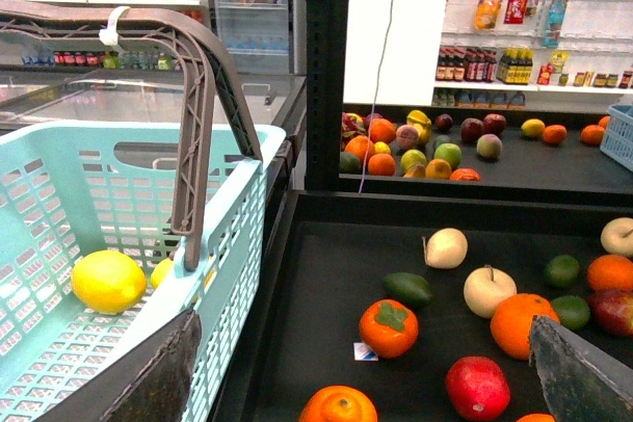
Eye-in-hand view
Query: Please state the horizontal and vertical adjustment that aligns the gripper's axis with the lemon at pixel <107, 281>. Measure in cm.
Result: left by 24.0 / down by 18.5
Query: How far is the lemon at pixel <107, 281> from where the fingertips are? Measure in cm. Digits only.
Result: 41.2
